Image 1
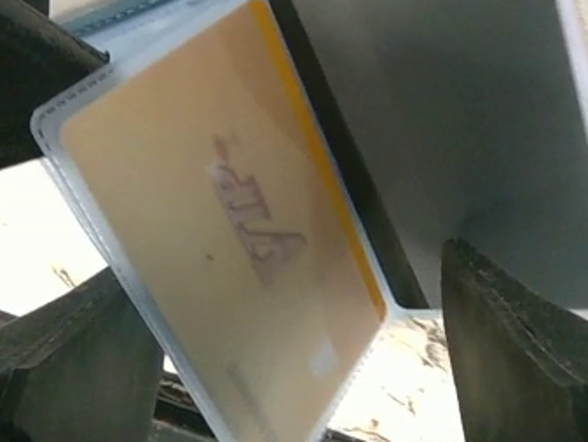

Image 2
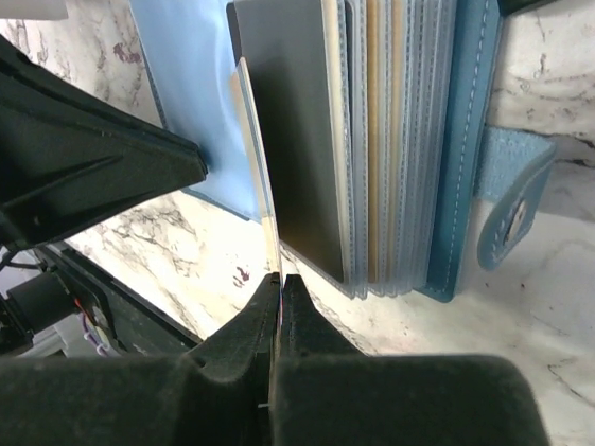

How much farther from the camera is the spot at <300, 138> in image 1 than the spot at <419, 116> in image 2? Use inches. 1.4 inches.
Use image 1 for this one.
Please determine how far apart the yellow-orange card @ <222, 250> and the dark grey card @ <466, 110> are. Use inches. 2.1 inches.
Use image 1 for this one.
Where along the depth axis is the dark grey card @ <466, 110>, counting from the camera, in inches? 5.1 inches.
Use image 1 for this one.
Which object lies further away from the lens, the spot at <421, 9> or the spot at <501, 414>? The spot at <421, 9>.
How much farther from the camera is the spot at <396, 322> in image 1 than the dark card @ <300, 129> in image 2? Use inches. 2.8 inches.
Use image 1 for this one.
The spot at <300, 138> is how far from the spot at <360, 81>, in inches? 0.7 inches.
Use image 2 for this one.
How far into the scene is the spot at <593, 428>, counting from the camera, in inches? 5.1 inches.
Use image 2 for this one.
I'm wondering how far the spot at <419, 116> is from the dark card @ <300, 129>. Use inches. 1.3 inches.
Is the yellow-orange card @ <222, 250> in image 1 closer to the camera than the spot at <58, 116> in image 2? Yes.
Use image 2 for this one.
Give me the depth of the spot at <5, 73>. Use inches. 6.3 inches.
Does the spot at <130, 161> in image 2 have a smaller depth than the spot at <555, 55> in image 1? No.
